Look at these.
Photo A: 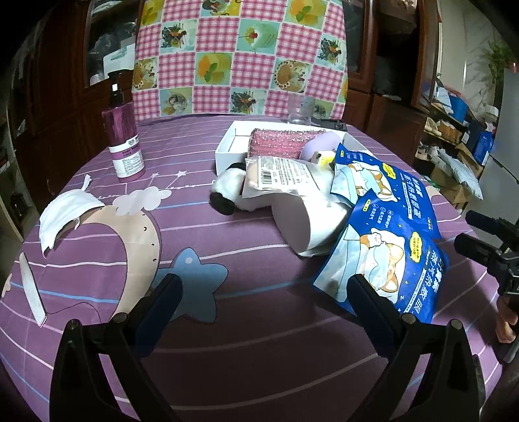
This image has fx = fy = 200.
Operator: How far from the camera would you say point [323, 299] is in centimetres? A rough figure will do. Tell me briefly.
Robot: The camera is 15 centimeters from point [323, 299].
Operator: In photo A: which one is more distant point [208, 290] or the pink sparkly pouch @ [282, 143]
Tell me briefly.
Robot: Looks like the pink sparkly pouch @ [282, 143].
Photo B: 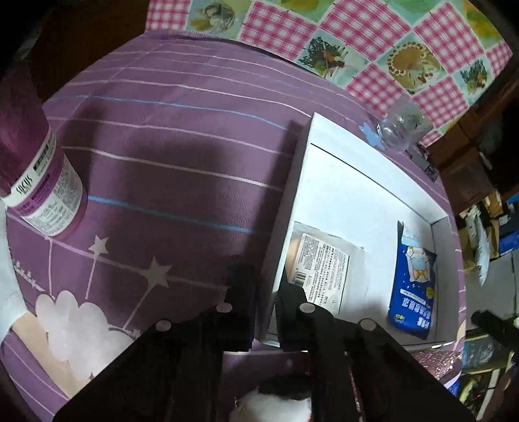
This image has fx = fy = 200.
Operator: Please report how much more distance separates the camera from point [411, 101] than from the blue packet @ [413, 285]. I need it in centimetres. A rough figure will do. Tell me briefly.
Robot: About 6 centimeters further away.
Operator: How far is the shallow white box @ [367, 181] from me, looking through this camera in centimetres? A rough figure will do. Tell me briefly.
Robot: Maybe 21 centimeters.
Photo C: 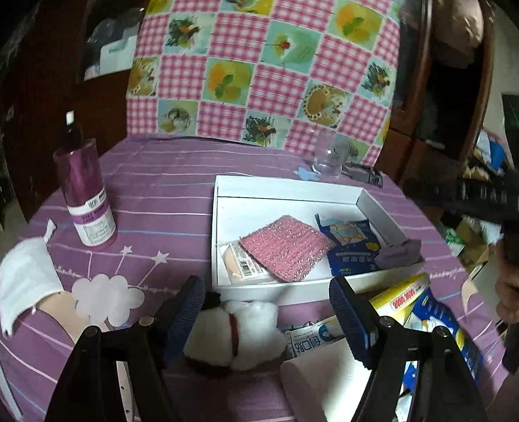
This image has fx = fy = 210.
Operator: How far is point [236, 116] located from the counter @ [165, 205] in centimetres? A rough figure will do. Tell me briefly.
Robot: About 33 centimeters.
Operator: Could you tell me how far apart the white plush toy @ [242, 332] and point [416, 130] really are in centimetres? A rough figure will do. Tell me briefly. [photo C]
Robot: About 75 centimeters apart.
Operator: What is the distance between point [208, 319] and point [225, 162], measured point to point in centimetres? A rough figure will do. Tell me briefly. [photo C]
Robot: Roughly 38 centimeters in a straight line.
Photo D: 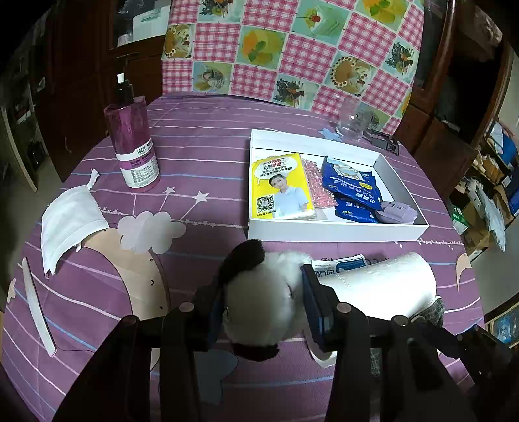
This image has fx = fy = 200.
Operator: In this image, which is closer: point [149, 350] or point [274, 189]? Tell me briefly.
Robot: Looks like point [149, 350].
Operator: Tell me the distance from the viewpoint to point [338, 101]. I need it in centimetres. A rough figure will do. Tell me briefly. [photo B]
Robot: Maybe 30 centimeters.
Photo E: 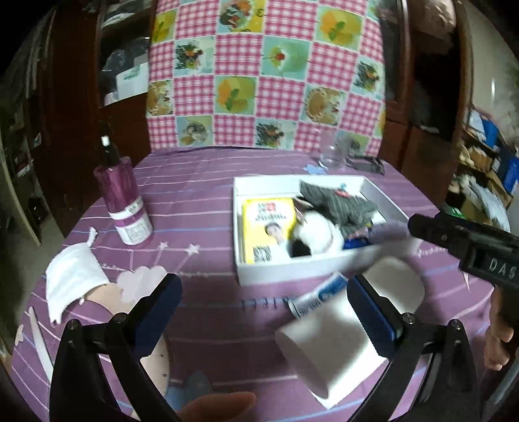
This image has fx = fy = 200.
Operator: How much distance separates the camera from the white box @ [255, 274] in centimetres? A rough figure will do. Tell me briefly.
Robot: Around 21 centimeters.
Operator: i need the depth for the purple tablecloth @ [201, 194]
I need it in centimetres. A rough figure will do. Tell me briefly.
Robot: Approximately 38 centimeters.
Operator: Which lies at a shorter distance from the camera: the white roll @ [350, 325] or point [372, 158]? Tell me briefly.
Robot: the white roll @ [350, 325]
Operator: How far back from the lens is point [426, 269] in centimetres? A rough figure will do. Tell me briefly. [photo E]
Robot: Point [426, 269] sits about 23 centimeters away.
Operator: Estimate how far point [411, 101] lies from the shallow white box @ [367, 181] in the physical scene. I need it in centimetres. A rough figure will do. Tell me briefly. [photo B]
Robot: About 20 centimeters, straight-line.
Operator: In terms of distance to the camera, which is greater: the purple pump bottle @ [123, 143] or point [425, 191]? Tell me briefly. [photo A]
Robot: The purple pump bottle @ [123, 143] is more distant.
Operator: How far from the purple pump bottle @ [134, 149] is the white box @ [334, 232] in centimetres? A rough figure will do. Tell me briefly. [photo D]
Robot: I'd say 27 centimeters.
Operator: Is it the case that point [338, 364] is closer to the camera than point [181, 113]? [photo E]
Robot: Yes.
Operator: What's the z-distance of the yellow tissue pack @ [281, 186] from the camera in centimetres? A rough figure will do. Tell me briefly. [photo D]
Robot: Looks like 23 centimeters.
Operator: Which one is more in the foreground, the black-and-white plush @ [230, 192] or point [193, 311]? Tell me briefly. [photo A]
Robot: Point [193, 311] is in front.
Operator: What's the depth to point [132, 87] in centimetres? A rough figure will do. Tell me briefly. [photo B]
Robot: About 17 centimeters from the camera.
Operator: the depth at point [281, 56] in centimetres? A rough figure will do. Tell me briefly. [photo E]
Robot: 39 centimeters from the camera.
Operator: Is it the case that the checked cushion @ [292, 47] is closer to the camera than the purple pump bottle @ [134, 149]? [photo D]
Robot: No.
